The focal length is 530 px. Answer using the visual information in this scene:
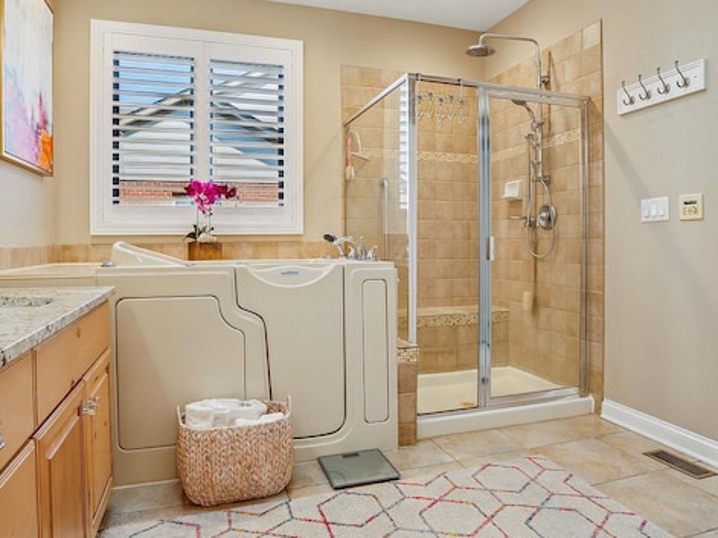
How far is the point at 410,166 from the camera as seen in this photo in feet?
9.59

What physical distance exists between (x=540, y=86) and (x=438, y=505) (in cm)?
272

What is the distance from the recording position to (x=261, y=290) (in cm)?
238

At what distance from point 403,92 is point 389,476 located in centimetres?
199

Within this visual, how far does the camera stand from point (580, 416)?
3036 millimetres

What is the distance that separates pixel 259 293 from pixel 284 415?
55 cm

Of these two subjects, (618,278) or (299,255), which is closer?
(618,278)

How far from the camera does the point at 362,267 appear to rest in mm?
2511

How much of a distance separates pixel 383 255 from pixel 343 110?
1192 millimetres

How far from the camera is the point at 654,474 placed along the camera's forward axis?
2.27 metres

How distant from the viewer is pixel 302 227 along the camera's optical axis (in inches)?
144

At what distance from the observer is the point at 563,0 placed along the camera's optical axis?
10.7ft

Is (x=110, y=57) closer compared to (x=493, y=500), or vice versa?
(x=493, y=500)

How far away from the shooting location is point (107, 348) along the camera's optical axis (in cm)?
201

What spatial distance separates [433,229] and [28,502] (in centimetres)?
238

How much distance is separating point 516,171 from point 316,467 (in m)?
1.98

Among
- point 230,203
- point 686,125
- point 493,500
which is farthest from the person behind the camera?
point 230,203

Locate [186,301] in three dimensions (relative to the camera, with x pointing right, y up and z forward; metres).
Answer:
(-0.73, -0.13, 2.27)

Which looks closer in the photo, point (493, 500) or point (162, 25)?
point (493, 500)

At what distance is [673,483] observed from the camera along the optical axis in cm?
218

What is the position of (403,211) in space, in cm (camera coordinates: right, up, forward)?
(25, 33, 298)

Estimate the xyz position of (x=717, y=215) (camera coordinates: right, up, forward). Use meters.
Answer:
(1.62, 0.24, 2.31)

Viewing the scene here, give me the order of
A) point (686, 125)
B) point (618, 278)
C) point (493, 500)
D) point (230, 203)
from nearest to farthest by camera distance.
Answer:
point (493, 500) < point (686, 125) < point (618, 278) < point (230, 203)
